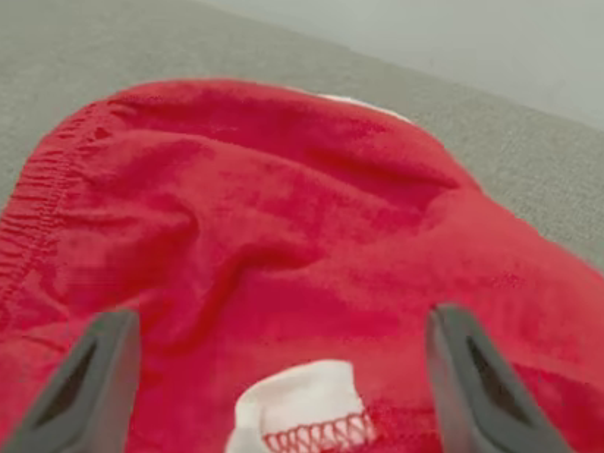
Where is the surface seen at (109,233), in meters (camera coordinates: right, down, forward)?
(-0.058, 0.002, 0.216)

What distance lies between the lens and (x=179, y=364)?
206 millimetres

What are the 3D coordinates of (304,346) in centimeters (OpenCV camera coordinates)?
(0.1, 3.3, 19.6)

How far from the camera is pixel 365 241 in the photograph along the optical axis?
21.3 cm

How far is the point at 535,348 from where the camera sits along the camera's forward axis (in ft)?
0.574

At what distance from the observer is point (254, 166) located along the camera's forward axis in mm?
228

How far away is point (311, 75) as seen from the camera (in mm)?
373

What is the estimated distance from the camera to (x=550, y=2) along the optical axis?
52.6 cm

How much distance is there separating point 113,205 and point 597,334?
0.144 meters

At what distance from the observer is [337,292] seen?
0.197 meters

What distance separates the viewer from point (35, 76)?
357mm

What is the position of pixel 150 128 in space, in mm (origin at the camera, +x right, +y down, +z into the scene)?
(-50, -32, 242)

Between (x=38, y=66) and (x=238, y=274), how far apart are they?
210mm

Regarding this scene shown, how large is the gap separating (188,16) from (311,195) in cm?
24.0

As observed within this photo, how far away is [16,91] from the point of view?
1.130 feet
